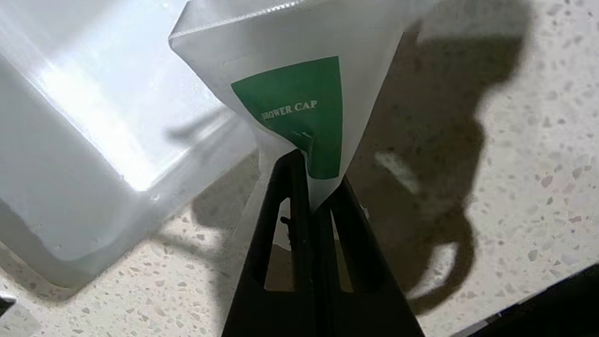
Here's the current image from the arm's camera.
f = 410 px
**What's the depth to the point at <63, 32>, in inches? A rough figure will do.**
11 in.

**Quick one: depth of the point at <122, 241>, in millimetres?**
219 mm or so.

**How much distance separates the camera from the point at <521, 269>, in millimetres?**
Looks like 185 mm.

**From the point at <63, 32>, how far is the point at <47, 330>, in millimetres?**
Just about 197 mm.

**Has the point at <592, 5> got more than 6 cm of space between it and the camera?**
yes

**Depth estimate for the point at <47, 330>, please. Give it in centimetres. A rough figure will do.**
21 cm, roughly.

